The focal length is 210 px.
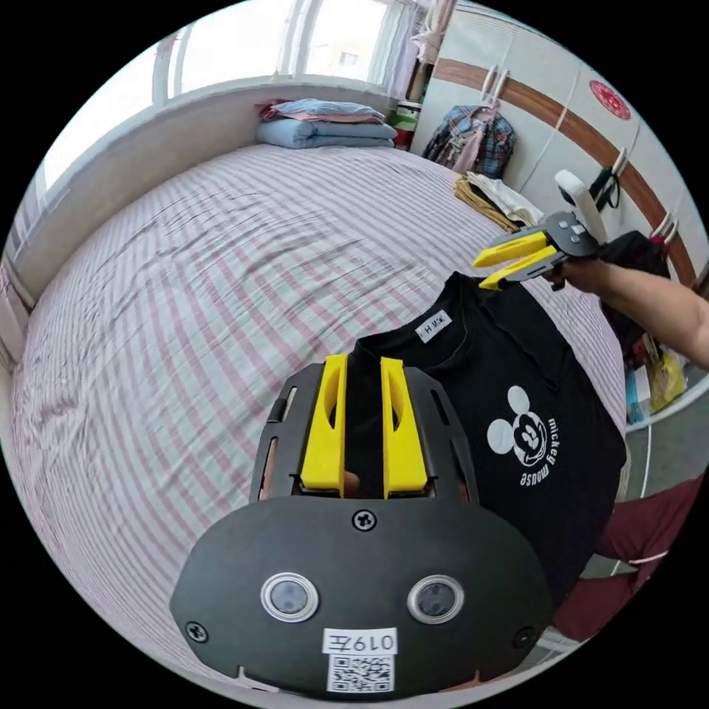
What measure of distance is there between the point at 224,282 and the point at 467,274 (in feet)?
1.541

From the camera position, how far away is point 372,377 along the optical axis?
0.852ft

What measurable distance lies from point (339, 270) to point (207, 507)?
0.395m

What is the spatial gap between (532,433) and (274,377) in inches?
15.85

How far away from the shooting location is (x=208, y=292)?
0.930 feet

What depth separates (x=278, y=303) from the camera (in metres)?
0.292

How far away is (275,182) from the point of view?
44.7 cm

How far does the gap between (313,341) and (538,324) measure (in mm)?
457

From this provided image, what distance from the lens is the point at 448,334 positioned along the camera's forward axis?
0.301 meters

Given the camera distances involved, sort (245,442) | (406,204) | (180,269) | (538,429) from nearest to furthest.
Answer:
1. (245,442)
2. (538,429)
3. (180,269)
4. (406,204)

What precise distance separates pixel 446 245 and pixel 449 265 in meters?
0.074

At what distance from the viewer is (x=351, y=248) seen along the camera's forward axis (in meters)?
0.357

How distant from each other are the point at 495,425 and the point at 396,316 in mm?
221

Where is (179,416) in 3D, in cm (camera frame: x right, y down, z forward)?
(-23.5, 7.5, 20.8)

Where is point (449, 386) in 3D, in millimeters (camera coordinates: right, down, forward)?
(126, 36, 267)

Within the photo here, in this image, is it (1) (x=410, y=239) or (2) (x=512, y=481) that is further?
(1) (x=410, y=239)

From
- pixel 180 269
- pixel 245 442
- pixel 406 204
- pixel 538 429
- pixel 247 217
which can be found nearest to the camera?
pixel 245 442

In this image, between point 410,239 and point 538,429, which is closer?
point 538,429

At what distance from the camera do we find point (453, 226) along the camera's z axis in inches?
18.38

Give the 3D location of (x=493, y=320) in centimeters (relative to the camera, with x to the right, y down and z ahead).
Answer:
(24.8, -7.2, 32.8)

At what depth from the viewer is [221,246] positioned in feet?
1.063

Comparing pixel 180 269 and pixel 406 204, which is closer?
pixel 180 269

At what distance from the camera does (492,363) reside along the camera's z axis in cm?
29.3
